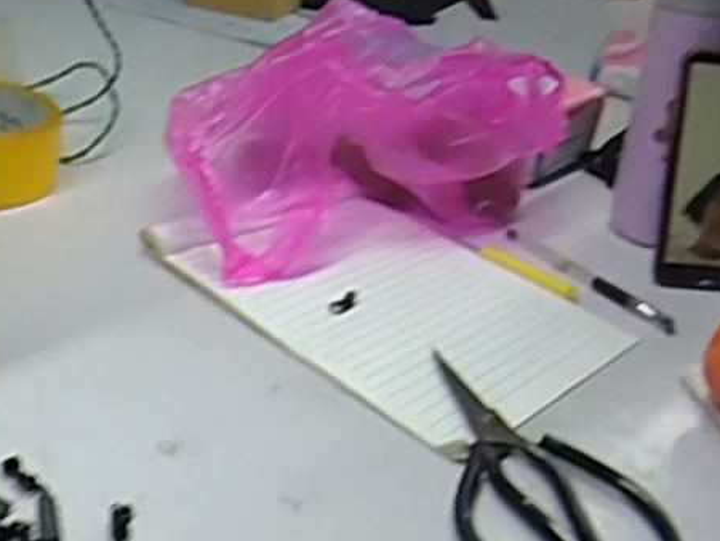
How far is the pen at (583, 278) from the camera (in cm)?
64.2
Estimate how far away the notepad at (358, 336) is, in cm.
59.3
